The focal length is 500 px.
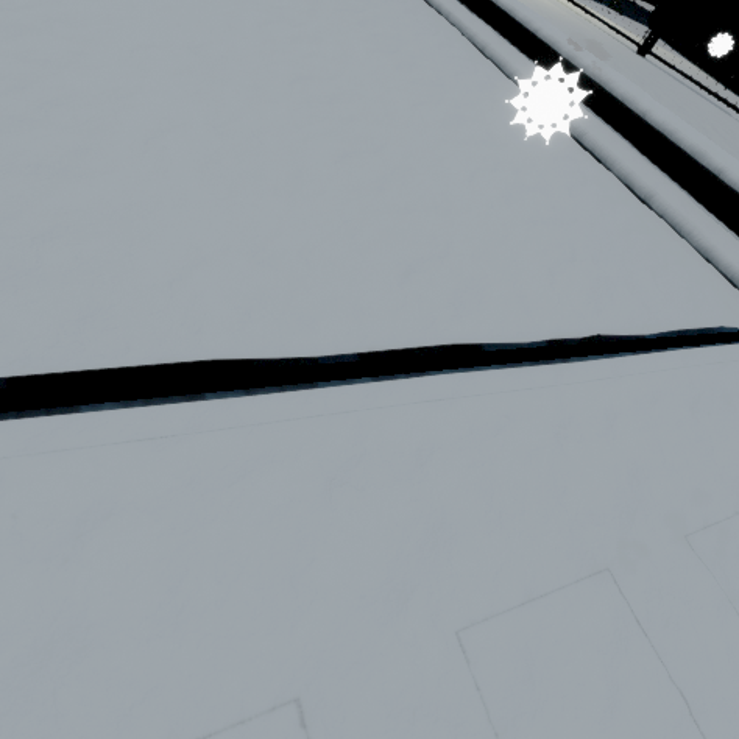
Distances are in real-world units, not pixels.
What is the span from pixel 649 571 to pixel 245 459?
3.00 feet

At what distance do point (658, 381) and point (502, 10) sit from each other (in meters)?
3.86

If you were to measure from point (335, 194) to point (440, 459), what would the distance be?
99cm

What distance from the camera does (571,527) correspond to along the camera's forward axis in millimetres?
1146

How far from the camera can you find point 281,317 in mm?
1221

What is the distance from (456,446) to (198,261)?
0.78 meters

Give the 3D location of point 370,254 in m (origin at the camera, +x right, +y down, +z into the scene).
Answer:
(0.00, -0.36, 1.53)

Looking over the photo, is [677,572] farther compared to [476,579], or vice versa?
[677,572]

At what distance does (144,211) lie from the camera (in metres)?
1.29

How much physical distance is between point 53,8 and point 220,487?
6.87 ft

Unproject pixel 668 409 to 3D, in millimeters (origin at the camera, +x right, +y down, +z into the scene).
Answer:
(927, 115, 1574)

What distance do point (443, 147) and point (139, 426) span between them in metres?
1.89

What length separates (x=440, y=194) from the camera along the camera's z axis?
1.96 m

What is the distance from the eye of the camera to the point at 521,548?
107 cm

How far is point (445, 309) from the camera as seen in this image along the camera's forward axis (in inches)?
58.1

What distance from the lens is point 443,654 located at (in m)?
0.89

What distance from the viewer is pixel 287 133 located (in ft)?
5.92

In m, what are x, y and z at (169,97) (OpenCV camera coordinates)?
(-0.71, -0.97, 1.67)

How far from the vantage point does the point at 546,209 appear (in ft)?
7.26

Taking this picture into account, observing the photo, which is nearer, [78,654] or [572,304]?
[78,654]

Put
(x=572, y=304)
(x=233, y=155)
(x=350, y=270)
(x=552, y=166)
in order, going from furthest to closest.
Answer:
(x=552, y=166)
(x=572, y=304)
(x=233, y=155)
(x=350, y=270)

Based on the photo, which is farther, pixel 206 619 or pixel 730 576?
pixel 730 576

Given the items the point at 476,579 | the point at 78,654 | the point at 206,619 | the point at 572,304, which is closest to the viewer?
the point at 78,654
